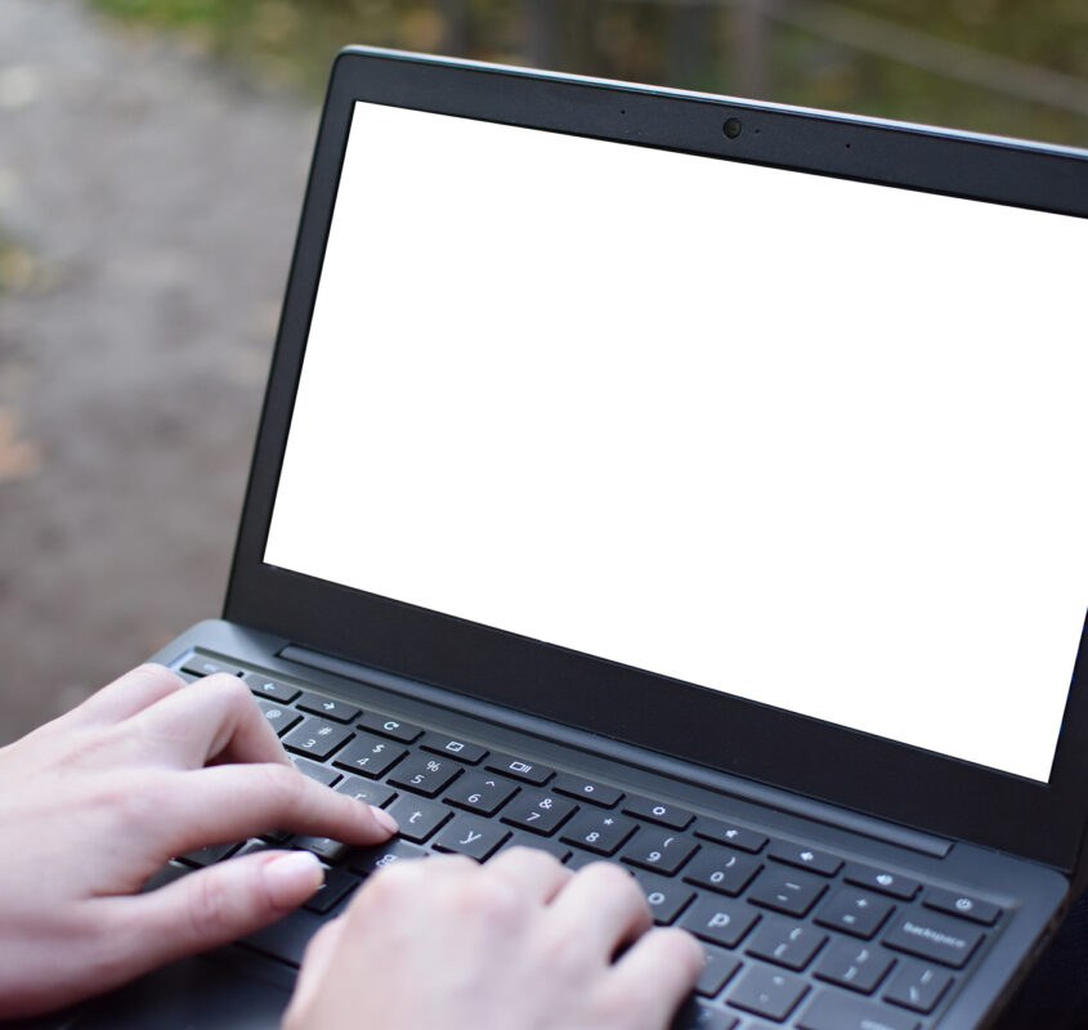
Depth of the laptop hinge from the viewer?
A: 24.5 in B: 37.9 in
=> A
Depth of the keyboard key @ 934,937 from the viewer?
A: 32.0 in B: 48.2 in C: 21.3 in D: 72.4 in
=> C
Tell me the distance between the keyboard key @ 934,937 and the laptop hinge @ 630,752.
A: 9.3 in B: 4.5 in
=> B
